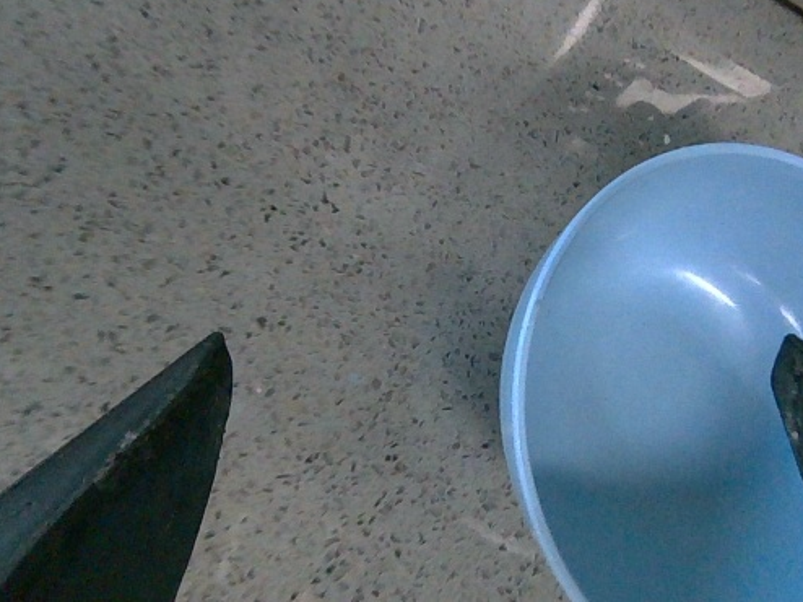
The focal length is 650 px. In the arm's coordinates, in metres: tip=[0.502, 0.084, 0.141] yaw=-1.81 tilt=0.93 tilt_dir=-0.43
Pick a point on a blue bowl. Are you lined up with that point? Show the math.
Blue bowl: pixel (660, 488)
Where the gripper would land, going straight down: (377, 414)
Gap right in the image ≈ 0.087 m
Gap up in the image ≈ -0.020 m
Image right, in the arm's axes = (cos(yaw), sin(yaw)) = (cos(-1.81), sin(-1.81)) = (-0.237, -0.972)
Image up, in the arm's axes = (-sin(yaw), cos(yaw)) = (0.972, -0.237)
Move = gap right × image right + gap up × image up = 0.087 × (-0.237, -0.972) + (-0.020) × (0.972, -0.237) = (-0.040, -0.080) m
Goal = tip + move = (0.502, 0.084) + (-0.040, -0.080) = (0.462, 0.004) m
Distance to move = √((-0.040)² + (-0.080)²) = 0.089 m
Lined up (within 0.02 m)? 0.089 ≥ 0.02, so no
